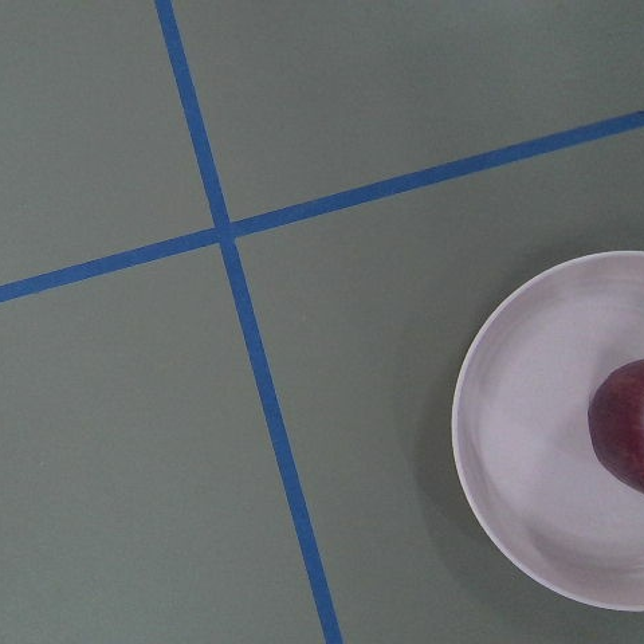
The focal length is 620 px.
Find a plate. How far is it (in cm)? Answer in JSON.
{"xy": [595, 540], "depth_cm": 36.3}
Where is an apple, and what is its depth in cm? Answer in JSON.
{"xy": [636, 408], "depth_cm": 31.5}
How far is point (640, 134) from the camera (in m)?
0.381
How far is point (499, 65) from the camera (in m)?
0.387
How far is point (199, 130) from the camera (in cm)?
39.3
